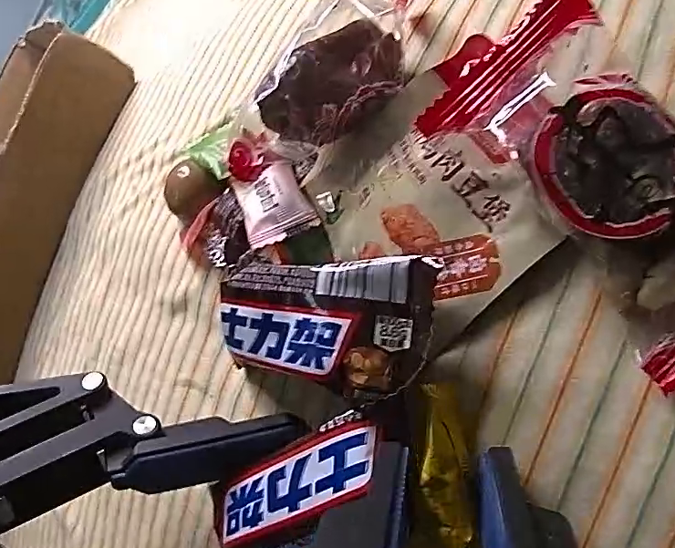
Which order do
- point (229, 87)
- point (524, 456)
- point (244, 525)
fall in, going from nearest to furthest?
1. point (524, 456)
2. point (244, 525)
3. point (229, 87)

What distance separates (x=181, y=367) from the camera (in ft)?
0.690

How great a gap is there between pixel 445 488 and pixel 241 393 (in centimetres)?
8.7

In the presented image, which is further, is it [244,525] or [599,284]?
[244,525]

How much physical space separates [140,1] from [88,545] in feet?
1.299

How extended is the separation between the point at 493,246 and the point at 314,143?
2.60 inches

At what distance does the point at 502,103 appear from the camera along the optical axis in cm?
12.2

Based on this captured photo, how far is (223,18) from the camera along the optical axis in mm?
286

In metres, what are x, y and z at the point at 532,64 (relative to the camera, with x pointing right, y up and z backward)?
(0.044, 0.050, -0.121)

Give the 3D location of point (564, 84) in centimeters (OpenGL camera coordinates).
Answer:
(4.8, 4.3, -11.2)

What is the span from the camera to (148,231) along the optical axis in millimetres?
251

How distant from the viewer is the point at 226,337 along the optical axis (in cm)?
16.9

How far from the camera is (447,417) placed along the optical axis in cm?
12.9

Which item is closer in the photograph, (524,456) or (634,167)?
(634,167)

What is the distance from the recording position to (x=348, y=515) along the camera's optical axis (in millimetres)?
91

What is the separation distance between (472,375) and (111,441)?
10.4 cm

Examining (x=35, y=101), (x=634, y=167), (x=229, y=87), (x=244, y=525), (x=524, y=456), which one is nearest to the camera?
(x=634, y=167)

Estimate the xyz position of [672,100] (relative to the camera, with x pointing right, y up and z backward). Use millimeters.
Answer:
(83, 47, -121)

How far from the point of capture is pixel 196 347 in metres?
0.208

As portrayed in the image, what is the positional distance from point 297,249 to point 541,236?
0.075 metres

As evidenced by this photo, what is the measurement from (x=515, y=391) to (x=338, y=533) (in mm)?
60

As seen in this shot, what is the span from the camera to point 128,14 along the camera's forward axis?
0.412m

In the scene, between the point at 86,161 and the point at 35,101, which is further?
the point at 86,161
